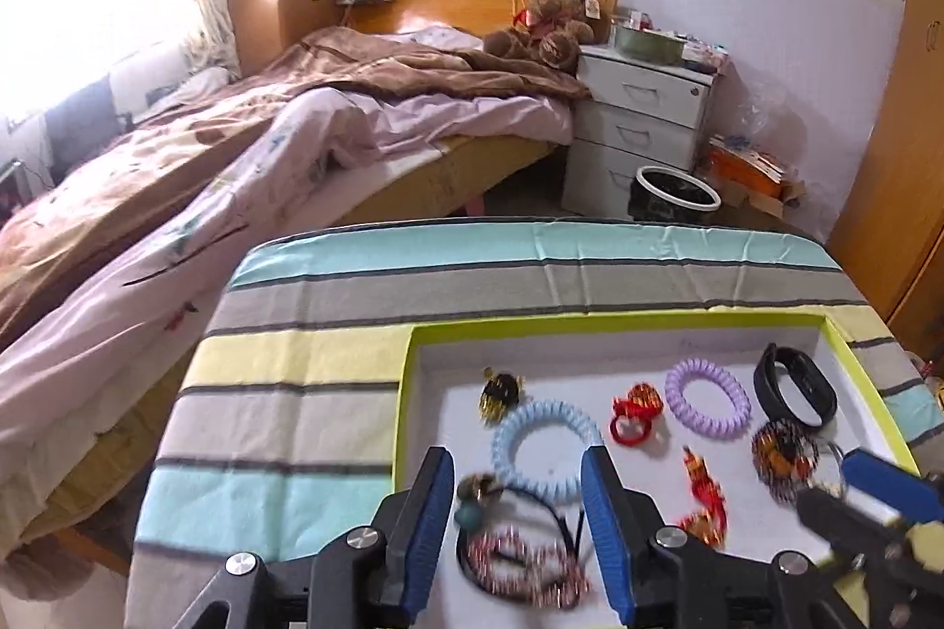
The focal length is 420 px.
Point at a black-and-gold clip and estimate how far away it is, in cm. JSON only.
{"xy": [501, 392], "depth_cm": 20.9}
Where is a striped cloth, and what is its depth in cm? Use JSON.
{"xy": [525, 269], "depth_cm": 29.8}
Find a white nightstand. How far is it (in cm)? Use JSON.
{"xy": [633, 120], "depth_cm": 106.3}
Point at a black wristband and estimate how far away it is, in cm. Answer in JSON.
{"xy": [793, 394], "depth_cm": 23.2}
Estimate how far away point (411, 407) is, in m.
0.19
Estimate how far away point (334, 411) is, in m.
0.21
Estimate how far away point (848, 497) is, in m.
0.18
